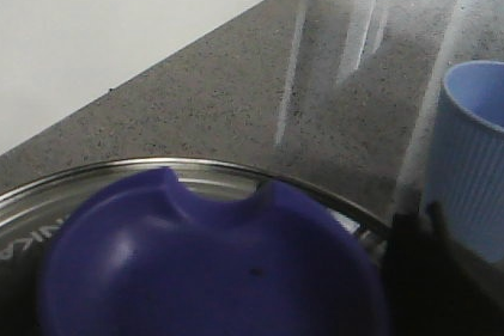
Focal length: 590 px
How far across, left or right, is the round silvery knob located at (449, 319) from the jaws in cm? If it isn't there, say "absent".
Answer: absent
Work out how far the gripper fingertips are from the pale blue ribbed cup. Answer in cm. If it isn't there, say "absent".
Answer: Approximately 26.4 centimeters.
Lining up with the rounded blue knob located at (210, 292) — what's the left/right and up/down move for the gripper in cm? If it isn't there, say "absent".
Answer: Move the gripper 0.5 centimeters to the right and 0.4 centimeters down.
